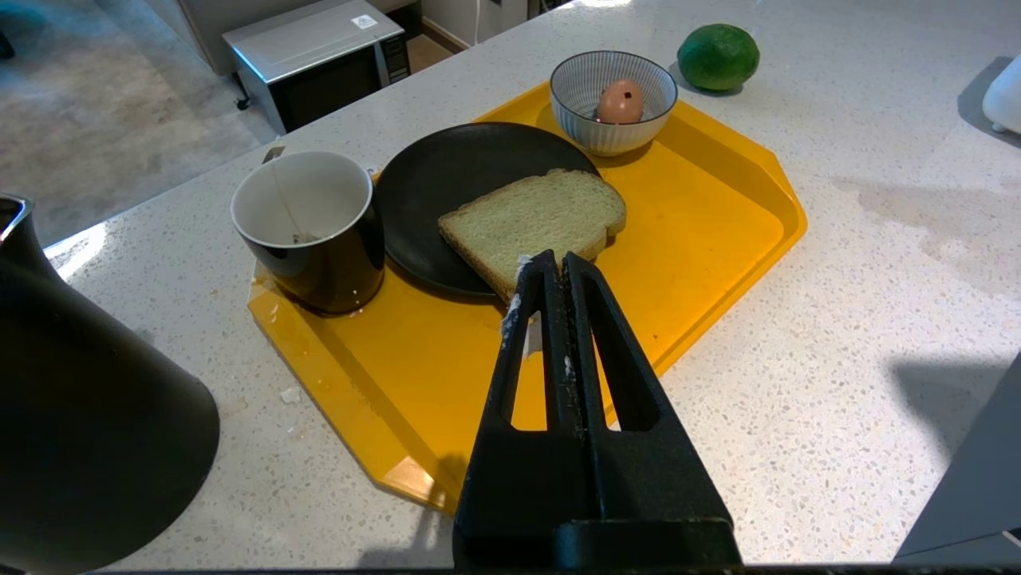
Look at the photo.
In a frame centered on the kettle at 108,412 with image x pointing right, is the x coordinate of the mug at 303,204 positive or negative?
positive
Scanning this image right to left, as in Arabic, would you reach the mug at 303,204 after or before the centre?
after
